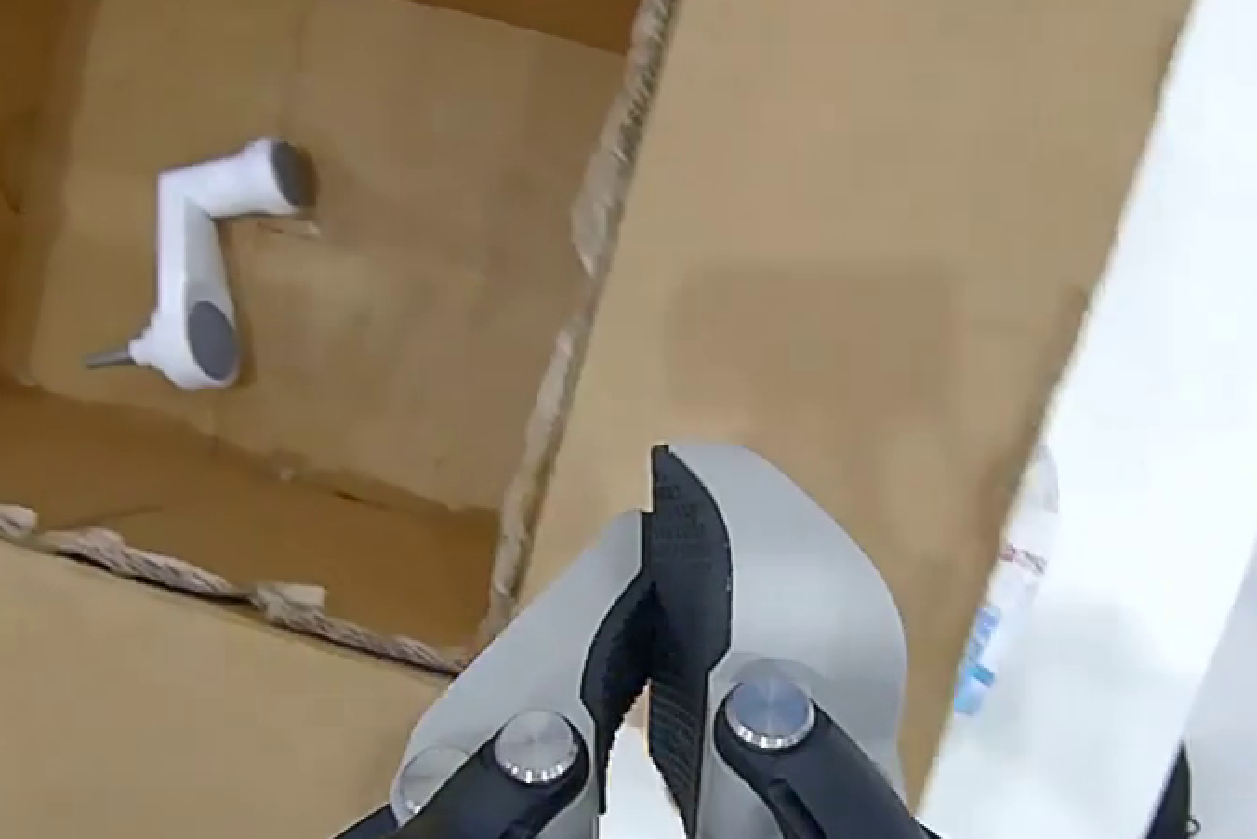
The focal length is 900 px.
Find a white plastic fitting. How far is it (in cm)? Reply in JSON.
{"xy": [188, 337], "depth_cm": 37.5}
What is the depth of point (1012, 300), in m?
0.22
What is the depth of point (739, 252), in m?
0.23
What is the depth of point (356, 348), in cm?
40.3
